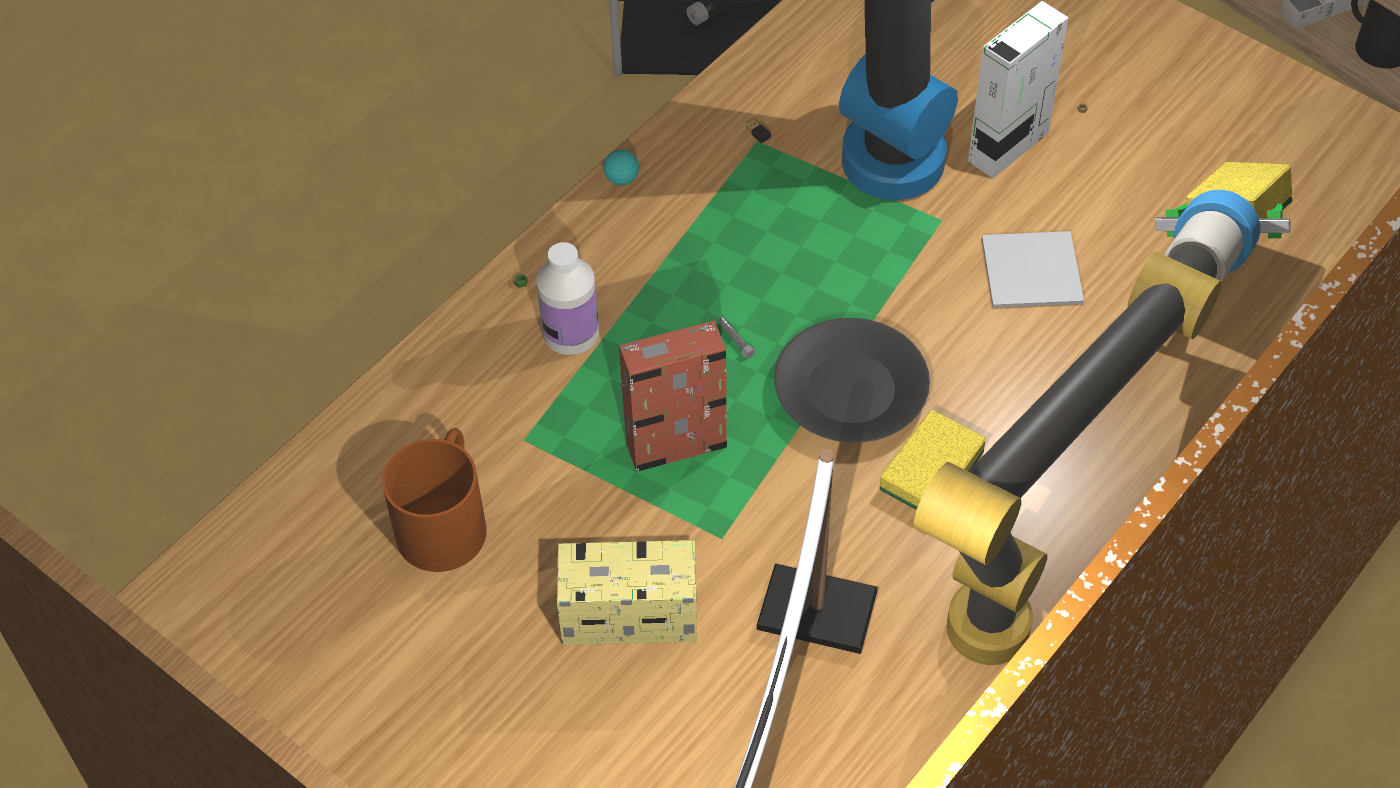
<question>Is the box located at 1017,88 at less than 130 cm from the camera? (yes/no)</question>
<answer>No</answer>
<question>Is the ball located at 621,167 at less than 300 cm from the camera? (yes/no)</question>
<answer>Yes</answer>
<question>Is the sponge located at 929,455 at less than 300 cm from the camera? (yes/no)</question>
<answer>Yes</answer>
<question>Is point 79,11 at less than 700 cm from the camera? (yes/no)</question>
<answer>Yes</answer>
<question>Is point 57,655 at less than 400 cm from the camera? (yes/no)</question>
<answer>Yes</answer>
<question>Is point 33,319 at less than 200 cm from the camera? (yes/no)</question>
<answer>No</answer>
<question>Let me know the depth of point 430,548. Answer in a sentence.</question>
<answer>I'd estimate 203 cm.</answer>
